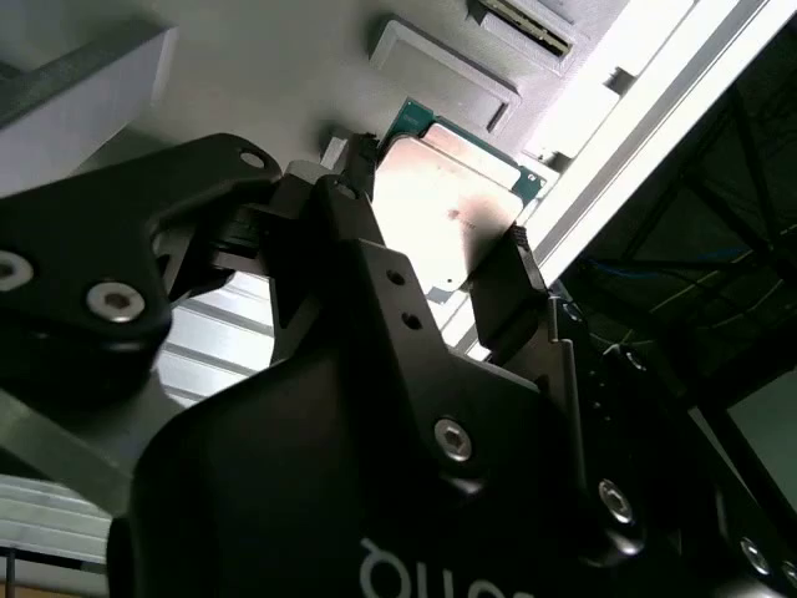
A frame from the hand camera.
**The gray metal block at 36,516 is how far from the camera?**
Looks like 42.7 cm.

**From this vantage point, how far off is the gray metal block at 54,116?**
The depth is 12.1 cm.

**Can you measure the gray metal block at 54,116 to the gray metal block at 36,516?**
It's about 45.0 cm.

